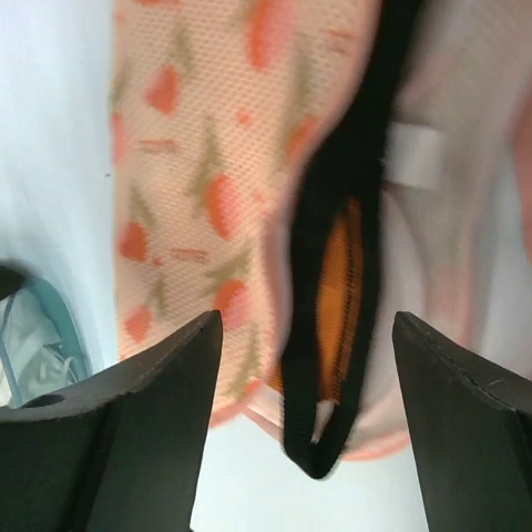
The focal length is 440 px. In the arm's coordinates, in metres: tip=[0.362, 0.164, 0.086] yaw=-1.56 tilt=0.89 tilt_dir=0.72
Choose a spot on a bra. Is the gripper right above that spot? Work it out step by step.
Bra: at (341, 266)
Going straight down, the gripper lands at: (376, 287)
Error right in the picture ≈ -0.015 m
Error up in the picture ≈ 0.007 m
Picture right, in the arm's axes = (cos(yaw), sin(yaw)) = (cos(-1.56), sin(-1.56)) = (0.011, -1.000)
Picture up, in the arm's axes = (-sin(yaw), cos(yaw)) = (1.000, 0.011)
Move = error right × picture right + error up × picture up = -0.015 × (0.011, -1.000) + 0.007 × (1.000, 0.011) = (0.007, 0.015) m
New position = tip + move = (0.362, 0.164) + (0.007, 0.015) = (0.369, 0.179) m
Distance to move = √(0.007² + 0.015²) = 0.017 m
Lined up (within 0.02 m)? 0.017 < 0.02, so yes
